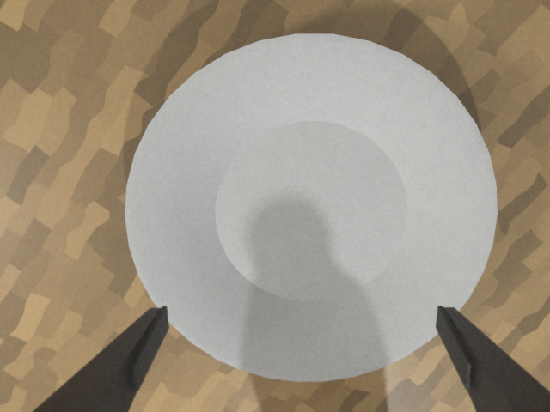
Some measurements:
The distance between the camera and the point at (351, 127) comes out to 18.5 centimetres.
Of the two, the plate near (310, 207) and the point at (345, 45), the farther is the plate near (310, 207).
Of the point at (255, 295) and the point at (169, 160), the one sitting further away is the point at (255, 295).
